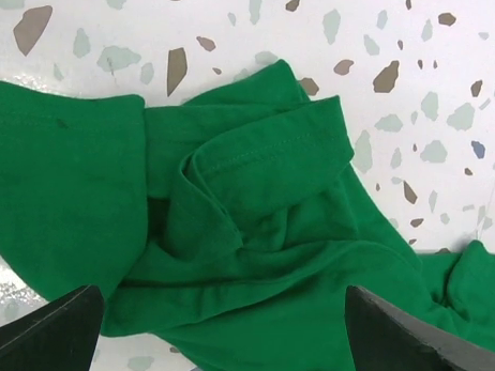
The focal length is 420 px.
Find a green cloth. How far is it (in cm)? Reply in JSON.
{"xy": [220, 216], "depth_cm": 19.4}
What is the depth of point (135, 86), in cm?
22.8
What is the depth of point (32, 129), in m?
0.197
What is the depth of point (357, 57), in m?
0.262
